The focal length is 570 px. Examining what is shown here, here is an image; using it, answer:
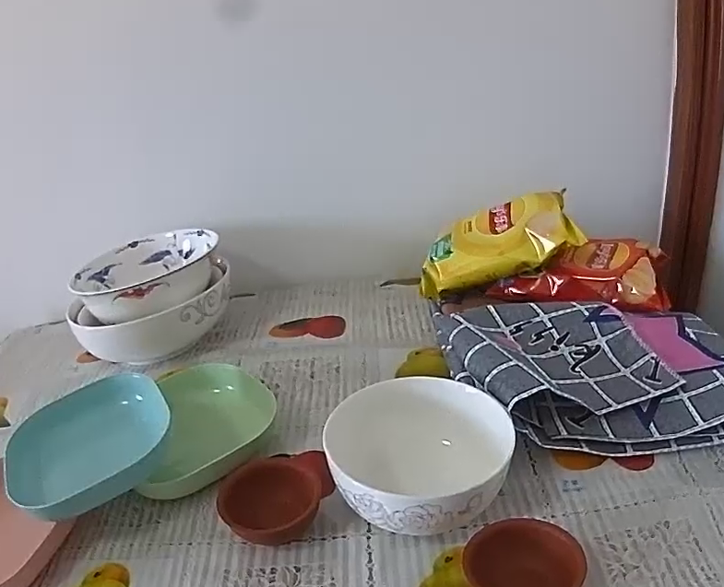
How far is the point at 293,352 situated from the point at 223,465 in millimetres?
197

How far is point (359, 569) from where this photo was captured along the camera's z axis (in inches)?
12.67

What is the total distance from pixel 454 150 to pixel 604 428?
420 mm

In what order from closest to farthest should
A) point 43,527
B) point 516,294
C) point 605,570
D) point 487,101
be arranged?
point 605,570 → point 43,527 → point 516,294 → point 487,101

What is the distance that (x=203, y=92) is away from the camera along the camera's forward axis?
2.165 ft

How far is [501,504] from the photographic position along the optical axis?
1.177 feet

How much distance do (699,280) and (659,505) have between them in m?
0.48

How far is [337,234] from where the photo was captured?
73.1cm

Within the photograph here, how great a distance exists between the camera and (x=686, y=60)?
618 millimetres

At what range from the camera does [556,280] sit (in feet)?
1.92

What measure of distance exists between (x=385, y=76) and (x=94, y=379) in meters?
0.48

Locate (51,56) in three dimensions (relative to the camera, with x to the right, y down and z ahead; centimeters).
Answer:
(-40.7, -33.7, 62.4)

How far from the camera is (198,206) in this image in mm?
709

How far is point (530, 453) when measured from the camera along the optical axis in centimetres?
40.2

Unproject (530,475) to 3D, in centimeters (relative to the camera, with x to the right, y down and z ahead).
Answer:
(12.2, 13.0, 38.3)

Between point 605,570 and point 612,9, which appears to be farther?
point 612,9

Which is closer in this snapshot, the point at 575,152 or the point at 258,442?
the point at 258,442

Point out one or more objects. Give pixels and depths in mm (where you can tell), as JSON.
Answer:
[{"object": "blue-patterned bowl", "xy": [148, 269]}, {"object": "blue square plate", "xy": [88, 444], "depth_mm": 418}, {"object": "large white bowl", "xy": [148, 332], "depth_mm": 546}, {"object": "green plate", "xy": [215, 419], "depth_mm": 481}, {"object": "folded checked cloth", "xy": [611, 378], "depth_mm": 443}]
